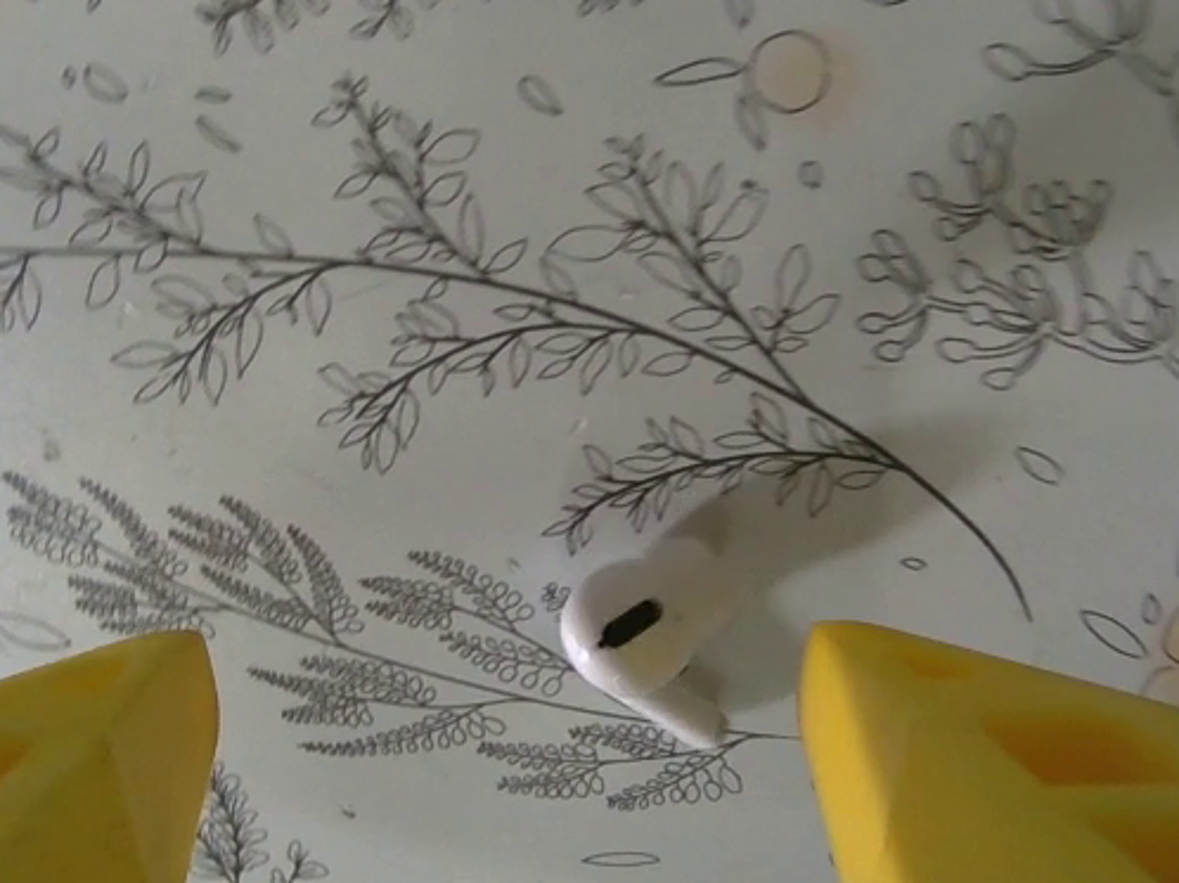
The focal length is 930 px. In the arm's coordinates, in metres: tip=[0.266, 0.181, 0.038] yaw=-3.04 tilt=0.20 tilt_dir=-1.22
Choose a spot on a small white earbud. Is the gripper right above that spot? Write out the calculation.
Small white earbud: pixel (635, 623)
Where the gripper would land: (515, 542)
Gap right in the image ≈ 0.016 m
Gap up in the image ≈ -0.010 m
Image right, in the arm's axes = (cos(yaw), sin(yaw)) = (cos(-3.04), sin(-3.04)) = (-0.995, -0.101)
Image up, in the arm's axes = (-sin(yaw), cos(yaw)) = (0.101, -0.995)
Move = gap right * image right + gap up * image up = 0.016 * (-0.995, -0.101) + (-0.010) * (0.101, -0.995) = (-0.017, 0.008) m
Target = tip + move = (0.266, 0.181) + (-0.017, 0.008) = (0.249, 0.189) m
Distance to move = sqrt((-0.017)^2 + 0.008^2) = 0.019 m
Lined up (within 0.02 m)? 0.019 < 0.02, so yes
